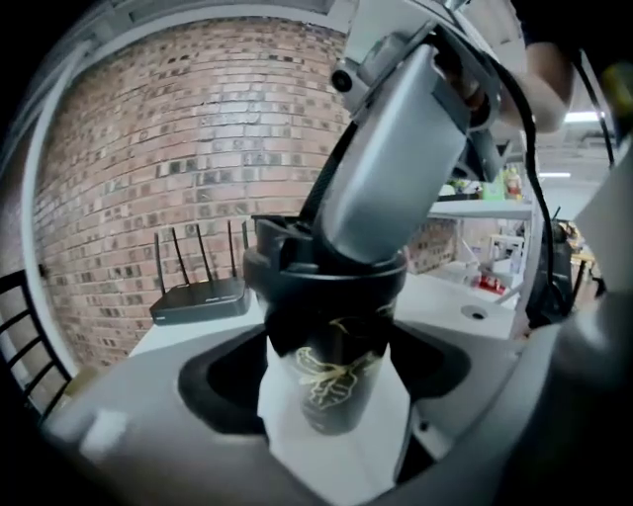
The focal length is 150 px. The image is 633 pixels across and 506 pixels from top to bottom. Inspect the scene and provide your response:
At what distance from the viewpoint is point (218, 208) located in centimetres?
45.7

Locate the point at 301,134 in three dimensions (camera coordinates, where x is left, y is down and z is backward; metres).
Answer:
(0.077, -0.471, -0.512)

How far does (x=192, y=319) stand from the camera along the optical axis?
0.255 metres

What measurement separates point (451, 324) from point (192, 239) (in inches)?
30.33

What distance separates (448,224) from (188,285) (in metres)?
1.591

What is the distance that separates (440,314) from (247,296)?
45.9cm

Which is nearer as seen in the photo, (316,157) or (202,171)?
(202,171)

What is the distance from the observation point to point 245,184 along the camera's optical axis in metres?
0.479

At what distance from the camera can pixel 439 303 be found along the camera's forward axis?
0.292m

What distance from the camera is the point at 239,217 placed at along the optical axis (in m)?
0.491

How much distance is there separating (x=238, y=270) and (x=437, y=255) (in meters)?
1.265

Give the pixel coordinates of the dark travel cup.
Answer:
(336,371)

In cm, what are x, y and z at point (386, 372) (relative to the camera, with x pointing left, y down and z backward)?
(-9.0, 16.7, -16.0)

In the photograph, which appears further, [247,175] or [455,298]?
[247,175]

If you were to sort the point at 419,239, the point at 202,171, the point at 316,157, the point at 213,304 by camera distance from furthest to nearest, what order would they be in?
the point at 419,239
the point at 316,157
the point at 202,171
the point at 213,304

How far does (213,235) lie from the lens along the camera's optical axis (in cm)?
46.5

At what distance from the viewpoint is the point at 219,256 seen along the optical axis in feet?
1.584

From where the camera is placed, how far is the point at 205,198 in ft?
1.424
